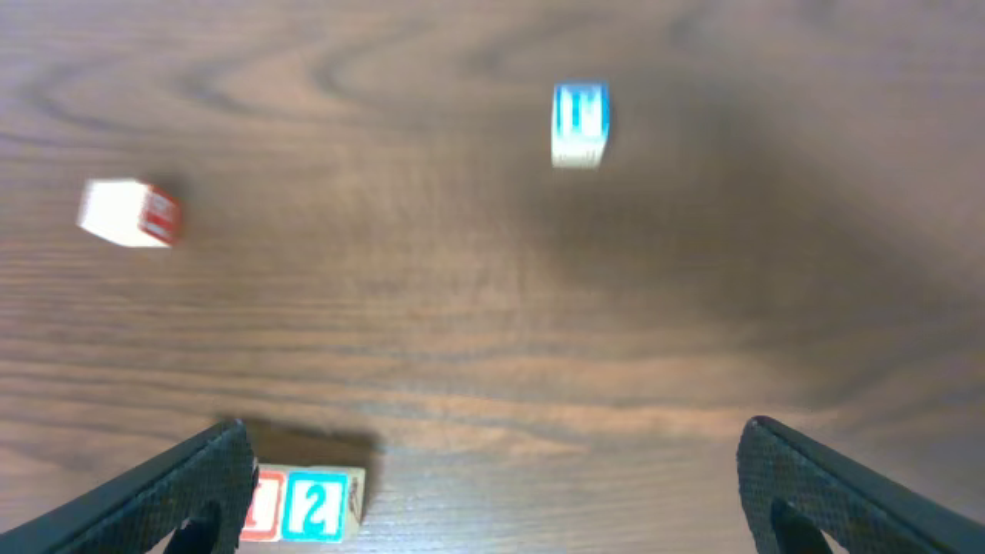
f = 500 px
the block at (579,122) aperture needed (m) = 0.031
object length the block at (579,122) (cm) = 4.9
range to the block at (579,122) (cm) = 28.3
